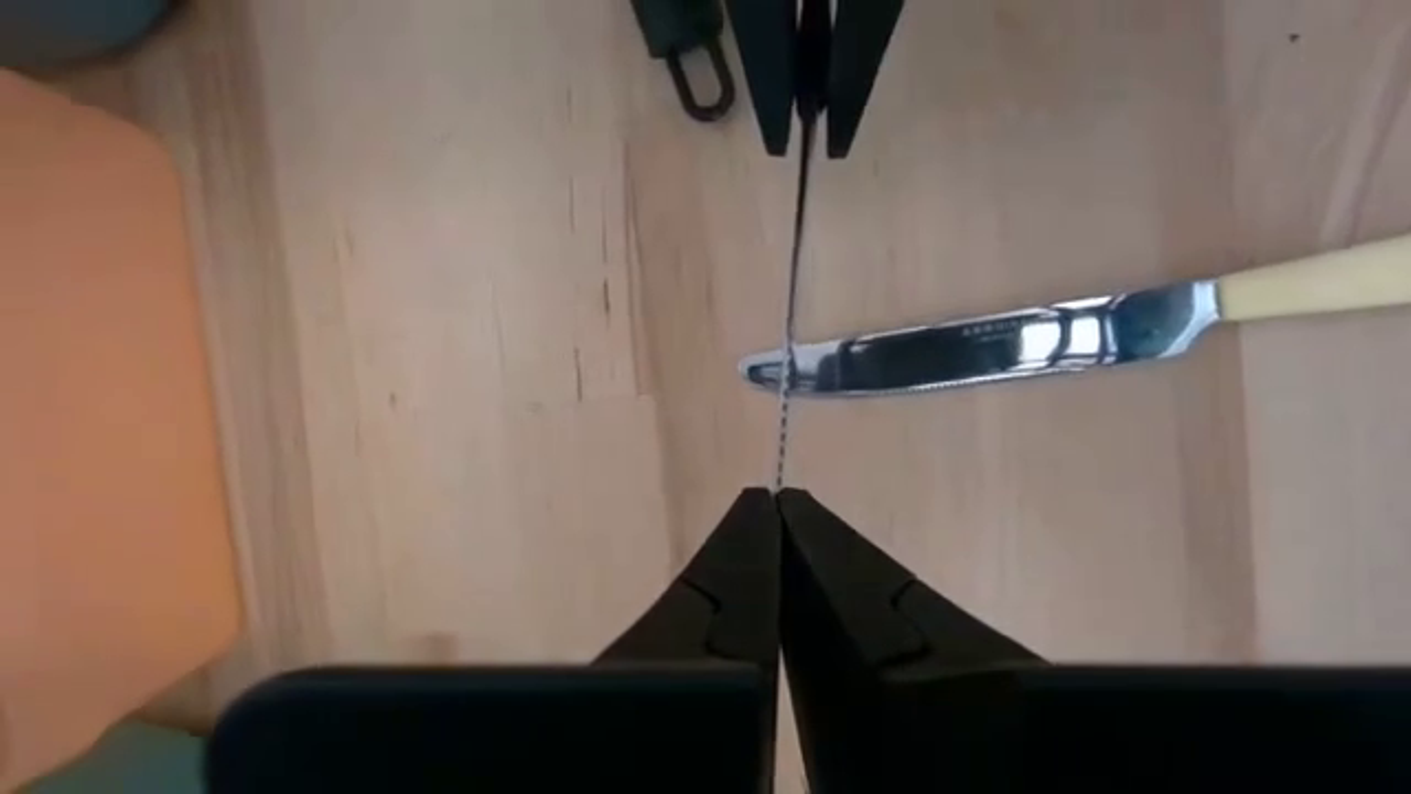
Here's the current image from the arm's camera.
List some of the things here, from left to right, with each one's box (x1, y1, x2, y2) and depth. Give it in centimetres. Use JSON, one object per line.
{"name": "orange plastic object", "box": [0, 71, 238, 792], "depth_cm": 19.0}
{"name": "table knife", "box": [739, 236, 1411, 397], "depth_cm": 15.9}

